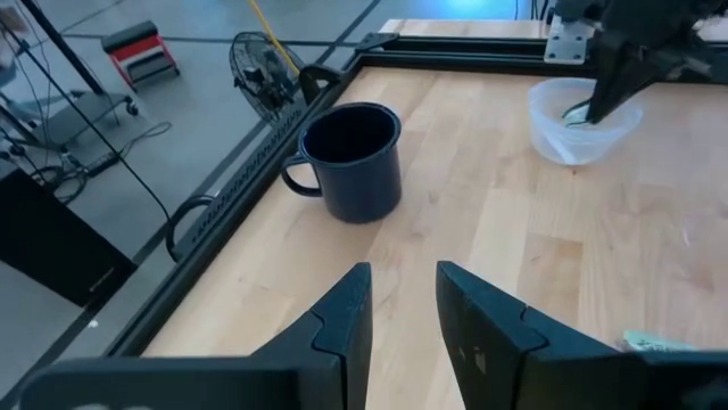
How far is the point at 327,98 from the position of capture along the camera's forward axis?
0.549 m

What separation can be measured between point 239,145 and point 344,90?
1.752m

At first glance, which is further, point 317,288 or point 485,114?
point 485,114

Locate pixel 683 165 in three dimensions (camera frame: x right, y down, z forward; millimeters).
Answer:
(322, -44, 371)

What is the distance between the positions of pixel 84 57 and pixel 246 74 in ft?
9.002

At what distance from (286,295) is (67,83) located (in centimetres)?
355.0

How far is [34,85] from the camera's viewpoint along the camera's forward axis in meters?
2.808

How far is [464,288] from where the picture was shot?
8.5cm

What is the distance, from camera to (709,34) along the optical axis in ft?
1.606

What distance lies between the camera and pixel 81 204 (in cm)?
204.8

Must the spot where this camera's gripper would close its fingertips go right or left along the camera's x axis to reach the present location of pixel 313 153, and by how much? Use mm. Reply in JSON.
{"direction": "left", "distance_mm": 64}

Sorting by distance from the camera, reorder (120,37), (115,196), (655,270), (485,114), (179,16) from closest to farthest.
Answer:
1. (655,270)
2. (485,114)
3. (115,196)
4. (120,37)
5. (179,16)

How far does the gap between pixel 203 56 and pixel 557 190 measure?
343.6 cm

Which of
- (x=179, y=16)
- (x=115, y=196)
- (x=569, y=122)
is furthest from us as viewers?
(x=179, y=16)

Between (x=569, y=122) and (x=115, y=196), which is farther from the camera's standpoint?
(x=115, y=196)

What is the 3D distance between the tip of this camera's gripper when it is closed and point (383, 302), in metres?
0.229

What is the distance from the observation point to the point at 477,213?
37.7cm

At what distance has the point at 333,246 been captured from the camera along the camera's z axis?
381 millimetres

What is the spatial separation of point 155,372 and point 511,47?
0.627m

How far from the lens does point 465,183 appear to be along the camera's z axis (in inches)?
16.02

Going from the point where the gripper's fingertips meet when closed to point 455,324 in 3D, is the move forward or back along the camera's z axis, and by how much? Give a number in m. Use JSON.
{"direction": "back", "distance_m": 0.021}

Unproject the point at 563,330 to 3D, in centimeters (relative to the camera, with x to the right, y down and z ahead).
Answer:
(3.4, 2.1, 6.4)

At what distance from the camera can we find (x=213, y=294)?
1.197ft

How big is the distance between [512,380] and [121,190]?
2458mm

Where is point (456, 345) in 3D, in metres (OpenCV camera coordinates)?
(0.021, 0.033, 0.088)

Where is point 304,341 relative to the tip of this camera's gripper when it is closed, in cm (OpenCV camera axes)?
(-2.1, 0.3, -4.8)

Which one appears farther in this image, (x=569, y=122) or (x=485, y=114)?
(x=485, y=114)
